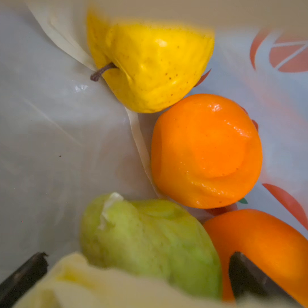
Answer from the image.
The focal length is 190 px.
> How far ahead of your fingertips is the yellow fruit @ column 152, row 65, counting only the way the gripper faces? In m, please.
About 0.045m.
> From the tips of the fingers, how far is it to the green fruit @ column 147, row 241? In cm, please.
Around 3.2cm to the green fruit @ column 147, row 241.
